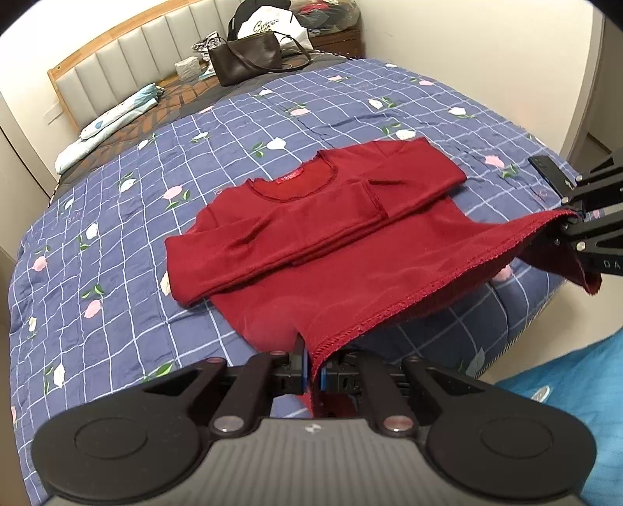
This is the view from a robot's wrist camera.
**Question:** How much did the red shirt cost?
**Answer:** Can't tell from the photo

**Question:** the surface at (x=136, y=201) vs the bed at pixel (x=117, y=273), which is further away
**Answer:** the surface at (x=136, y=201)

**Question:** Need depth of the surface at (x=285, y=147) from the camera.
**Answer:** 59.4 cm

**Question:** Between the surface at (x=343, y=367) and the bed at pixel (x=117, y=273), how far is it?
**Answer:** 53.9 cm

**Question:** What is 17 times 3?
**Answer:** 17 times 3 is 51.

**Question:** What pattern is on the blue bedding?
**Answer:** White grid lines with flowers

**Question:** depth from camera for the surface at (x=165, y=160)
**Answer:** 65.2 cm

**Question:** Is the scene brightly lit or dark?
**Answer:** The scene is brightly lit.

